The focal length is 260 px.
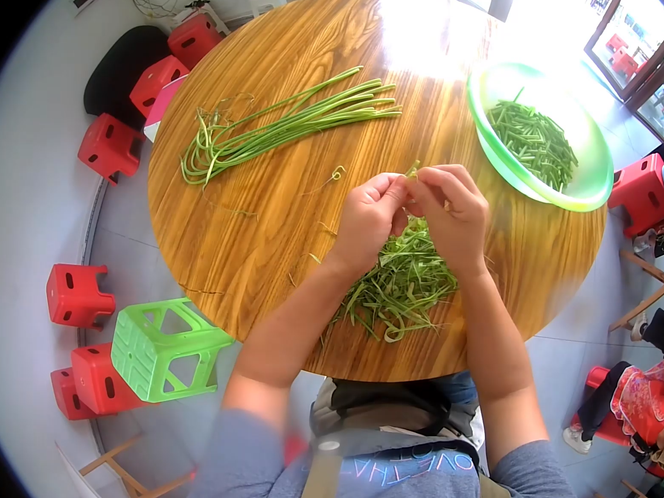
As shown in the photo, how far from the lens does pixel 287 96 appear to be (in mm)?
442

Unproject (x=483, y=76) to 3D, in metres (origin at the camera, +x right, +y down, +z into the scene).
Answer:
(0.233, -0.282, 0.298)

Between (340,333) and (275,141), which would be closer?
(340,333)

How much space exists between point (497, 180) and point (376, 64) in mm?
329

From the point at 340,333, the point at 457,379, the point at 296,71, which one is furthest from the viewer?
the point at 296,71

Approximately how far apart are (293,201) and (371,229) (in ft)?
0.590

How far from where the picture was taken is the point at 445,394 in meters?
0.388

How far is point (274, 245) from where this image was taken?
0.380 m

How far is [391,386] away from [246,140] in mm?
512

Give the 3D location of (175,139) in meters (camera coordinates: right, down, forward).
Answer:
(-0.348, -0.240, 0.466)

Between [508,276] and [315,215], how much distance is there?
0.300m

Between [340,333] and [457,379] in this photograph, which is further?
[457,379]

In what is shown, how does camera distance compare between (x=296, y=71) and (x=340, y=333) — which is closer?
(x=340, y=333)

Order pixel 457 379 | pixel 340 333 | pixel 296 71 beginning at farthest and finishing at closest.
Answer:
1. pixel 296 71
2. pixel 457 379
3. pixel 340 333

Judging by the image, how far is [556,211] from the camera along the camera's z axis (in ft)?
1.047

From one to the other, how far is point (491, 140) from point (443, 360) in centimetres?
30.2

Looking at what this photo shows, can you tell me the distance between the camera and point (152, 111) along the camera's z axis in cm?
87.0

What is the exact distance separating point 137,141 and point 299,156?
65.65 inches

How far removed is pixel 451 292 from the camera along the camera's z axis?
0.326 meters

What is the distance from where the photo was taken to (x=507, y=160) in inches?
10.34

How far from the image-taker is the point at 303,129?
0.410 metres

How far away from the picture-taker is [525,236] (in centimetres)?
32.4

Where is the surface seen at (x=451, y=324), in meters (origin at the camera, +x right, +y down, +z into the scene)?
(0.162, 0.103, 0.320)
